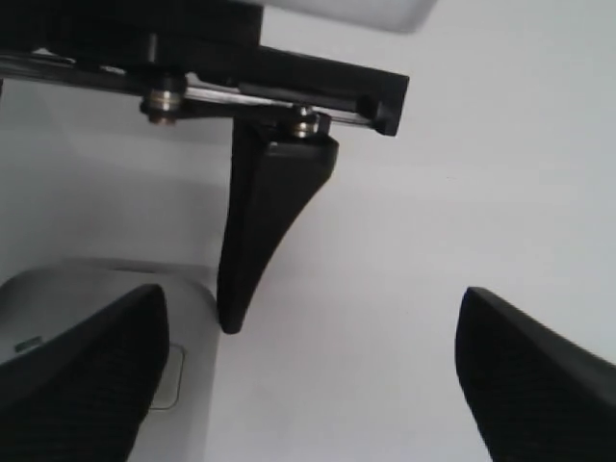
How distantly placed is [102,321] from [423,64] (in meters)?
0.243

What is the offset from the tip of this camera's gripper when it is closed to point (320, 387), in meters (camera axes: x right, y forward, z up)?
(0.003, 0.062, -0.033)

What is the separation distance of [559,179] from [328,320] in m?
0.155

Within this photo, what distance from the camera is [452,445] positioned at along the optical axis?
18.1 cm

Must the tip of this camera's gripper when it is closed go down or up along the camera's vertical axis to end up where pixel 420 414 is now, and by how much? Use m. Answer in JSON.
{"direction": "down", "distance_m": 0.044}

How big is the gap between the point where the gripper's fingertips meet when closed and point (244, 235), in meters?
0.040

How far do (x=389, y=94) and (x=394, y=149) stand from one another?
100 millimetres

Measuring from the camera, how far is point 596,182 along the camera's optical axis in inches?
10.31

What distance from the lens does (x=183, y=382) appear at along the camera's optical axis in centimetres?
14.9

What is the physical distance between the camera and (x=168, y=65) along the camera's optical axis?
0.106 m

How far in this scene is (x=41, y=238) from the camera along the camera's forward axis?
18.9 centimetres

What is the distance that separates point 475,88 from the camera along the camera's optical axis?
28.0cm

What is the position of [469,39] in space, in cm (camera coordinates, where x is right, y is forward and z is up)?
(10.2, 30.0, 10.8)

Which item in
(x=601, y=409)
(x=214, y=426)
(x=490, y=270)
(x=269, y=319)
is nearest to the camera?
(x=601, y=409)

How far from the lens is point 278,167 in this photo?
5.13 inches

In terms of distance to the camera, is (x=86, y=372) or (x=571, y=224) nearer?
(x=86, y=372)

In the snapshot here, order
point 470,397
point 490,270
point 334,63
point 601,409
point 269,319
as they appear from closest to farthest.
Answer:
point 601,409, point 470,397, point 334,63, point 269,319, point 490,270

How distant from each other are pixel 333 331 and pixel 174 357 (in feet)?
0.221

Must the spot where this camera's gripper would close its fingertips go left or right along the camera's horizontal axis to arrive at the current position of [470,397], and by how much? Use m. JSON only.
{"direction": "right", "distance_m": 0.037}

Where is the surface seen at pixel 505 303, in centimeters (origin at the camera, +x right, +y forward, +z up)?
(4.5, 10.8, -2.1)

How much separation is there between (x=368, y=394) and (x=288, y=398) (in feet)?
0.103

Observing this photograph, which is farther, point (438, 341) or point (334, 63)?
point (438, 341)

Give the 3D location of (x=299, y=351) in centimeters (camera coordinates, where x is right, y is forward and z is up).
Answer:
(-0.3, 18.7, -5.5)

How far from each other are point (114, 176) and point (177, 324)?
84mm

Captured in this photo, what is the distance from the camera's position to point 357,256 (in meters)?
0.212

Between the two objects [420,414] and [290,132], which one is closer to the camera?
[290,132]

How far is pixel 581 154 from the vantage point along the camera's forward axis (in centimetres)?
27.0
